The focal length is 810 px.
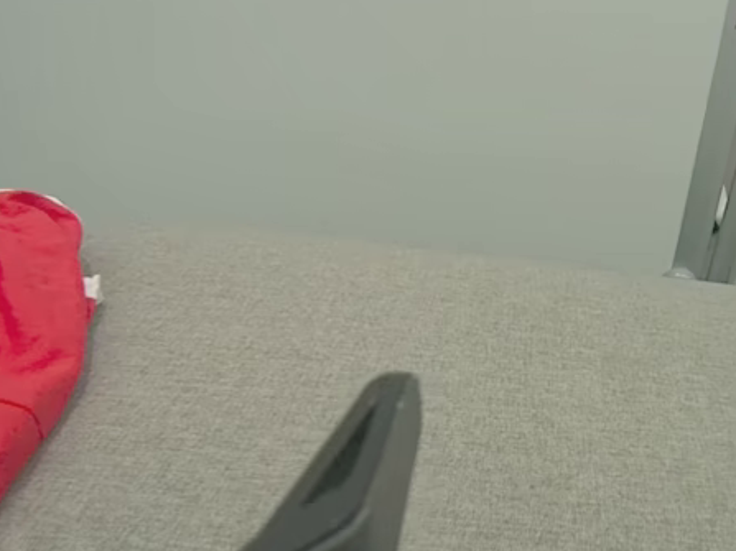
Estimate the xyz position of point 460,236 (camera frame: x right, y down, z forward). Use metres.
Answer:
(0.090, -0.038, 0.781)

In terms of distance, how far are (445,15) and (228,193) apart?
26.5 cm

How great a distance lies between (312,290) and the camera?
414 mm

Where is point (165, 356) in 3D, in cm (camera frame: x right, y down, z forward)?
(-8.1, 3.4, 35.4)

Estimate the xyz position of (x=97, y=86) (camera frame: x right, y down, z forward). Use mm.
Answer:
(-231, -164, 791)

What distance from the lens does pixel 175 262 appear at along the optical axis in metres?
0.446

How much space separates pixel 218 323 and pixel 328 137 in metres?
0.417

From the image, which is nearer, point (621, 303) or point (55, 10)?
point (621, 303)

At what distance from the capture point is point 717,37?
0.661 m

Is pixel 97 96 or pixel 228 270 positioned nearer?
pixel 228 270

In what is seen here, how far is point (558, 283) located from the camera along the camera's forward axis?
435mm

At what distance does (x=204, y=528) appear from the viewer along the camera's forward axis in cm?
26.1

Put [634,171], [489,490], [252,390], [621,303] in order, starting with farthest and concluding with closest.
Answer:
[634,171], [621,303], [252,390], [489,490]

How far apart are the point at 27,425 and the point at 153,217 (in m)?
0.562

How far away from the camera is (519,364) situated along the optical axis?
34.3cm

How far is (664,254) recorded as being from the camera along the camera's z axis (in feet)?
2.462

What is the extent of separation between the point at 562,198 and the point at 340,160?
208 millimetres

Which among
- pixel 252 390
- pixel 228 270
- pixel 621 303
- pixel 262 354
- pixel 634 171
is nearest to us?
pixel 252 390

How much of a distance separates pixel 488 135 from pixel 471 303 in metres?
0.369

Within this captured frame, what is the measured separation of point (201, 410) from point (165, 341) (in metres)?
0.058

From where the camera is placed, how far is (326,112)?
0.760 meters

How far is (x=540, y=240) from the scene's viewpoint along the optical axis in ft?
2.523

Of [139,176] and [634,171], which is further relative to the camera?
[139,176]
